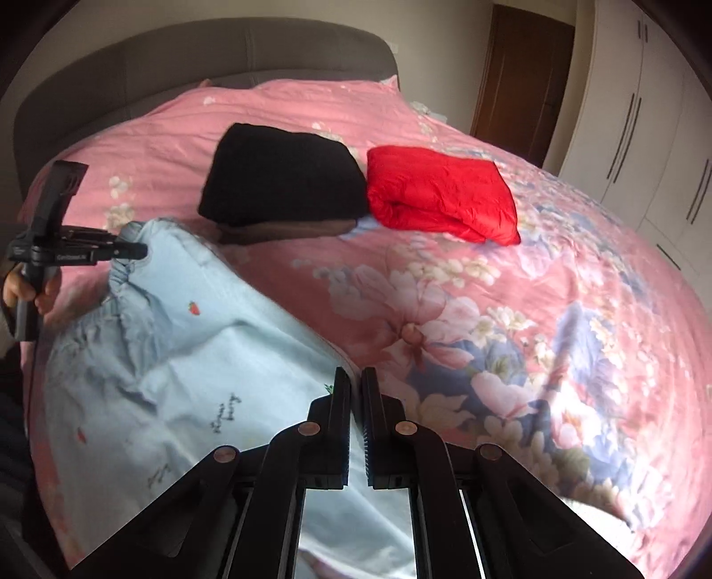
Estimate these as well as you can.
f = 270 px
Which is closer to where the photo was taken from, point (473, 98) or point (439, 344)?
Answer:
Point (439, 344).
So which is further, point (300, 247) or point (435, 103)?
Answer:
Point (435, 103).
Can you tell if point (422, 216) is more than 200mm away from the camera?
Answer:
Yes.
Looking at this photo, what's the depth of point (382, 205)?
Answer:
Roughly 358mm.
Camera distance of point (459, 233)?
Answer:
Roughly 384mm.
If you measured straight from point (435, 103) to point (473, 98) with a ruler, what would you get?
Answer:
Roughly 728mm.
